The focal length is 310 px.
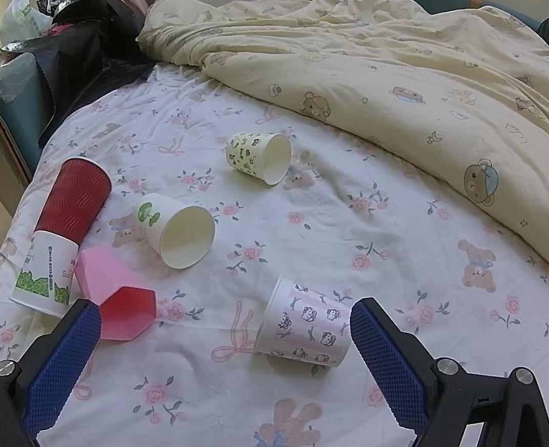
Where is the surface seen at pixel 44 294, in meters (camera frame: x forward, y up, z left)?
(0.237, -0.072, 0.217)

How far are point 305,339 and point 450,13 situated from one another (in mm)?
906

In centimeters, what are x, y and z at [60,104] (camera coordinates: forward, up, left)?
(56.0, 27.6, 48.1)

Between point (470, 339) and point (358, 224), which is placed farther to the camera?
point (358, 224)

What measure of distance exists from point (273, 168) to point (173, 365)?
0.276 m

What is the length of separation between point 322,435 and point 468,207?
1.021 feet

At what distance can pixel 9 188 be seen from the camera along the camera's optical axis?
725 mm

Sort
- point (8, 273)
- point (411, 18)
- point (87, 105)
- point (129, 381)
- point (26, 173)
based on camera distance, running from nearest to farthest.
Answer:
point (129, 381) < point (8, 273) < point (26, 173) < point (87, 105) < point (411, 18)

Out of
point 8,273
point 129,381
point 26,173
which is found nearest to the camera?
point 129,381

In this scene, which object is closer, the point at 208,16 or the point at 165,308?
the point at 165,308

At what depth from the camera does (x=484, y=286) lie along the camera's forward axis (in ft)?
0.912

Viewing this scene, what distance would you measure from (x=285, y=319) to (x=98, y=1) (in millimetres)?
1195

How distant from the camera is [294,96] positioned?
50.6 cm

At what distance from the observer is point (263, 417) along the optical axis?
0.728ft

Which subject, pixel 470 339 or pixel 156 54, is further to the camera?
pixel 156 54

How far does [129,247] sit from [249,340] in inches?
7.41

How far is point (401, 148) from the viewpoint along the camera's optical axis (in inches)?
15.99

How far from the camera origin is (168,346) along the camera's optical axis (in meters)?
0.269

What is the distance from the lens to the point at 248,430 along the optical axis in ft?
0.700

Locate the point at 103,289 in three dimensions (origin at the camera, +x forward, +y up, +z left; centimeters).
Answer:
(24.0, -5.9, 14.7)

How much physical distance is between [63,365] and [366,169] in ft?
1.331

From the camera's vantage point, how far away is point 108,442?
193mm

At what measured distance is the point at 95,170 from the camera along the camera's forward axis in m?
0.369
